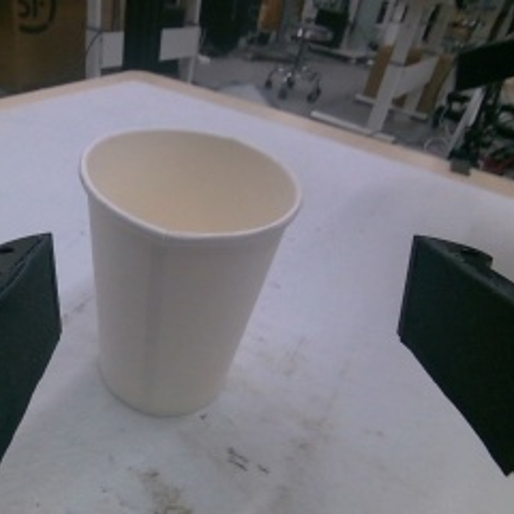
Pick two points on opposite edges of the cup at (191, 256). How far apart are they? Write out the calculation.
Physical span ≈ 10.6 cm
Edge pixels: (191, 133), (191, 410)
Apparent span = 410 - 133 = 277 px
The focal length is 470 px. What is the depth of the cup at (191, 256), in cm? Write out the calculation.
Distance = focal length * physical span / apparent span = 470 * 10.6 / 277 = 18.0 cm
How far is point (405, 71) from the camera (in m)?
2.398
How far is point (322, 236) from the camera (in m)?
0.310
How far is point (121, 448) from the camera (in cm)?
16.6
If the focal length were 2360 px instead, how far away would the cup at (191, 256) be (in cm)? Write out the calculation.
Distance = focal length * physical span / apparent span = 2360 * 10.6 / 277 = 90.3 cm
